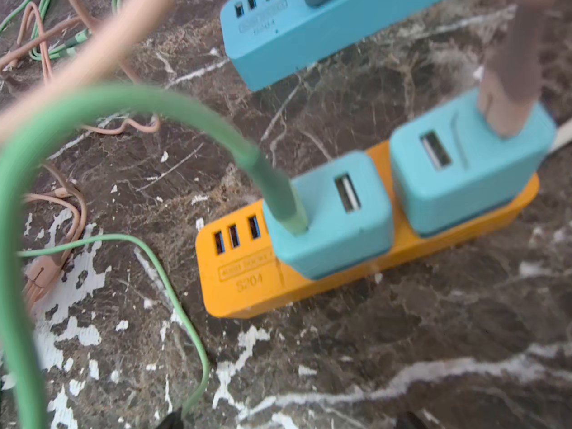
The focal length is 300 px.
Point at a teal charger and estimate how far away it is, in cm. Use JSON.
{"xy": [343, 195], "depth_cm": 9.8}
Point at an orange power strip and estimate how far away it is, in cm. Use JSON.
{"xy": [247, 284], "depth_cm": 15.3}
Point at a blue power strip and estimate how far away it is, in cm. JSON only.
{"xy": [277, 33], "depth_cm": 18.6}
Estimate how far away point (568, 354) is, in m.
0.127
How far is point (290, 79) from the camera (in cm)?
21.3
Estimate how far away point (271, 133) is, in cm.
20.8
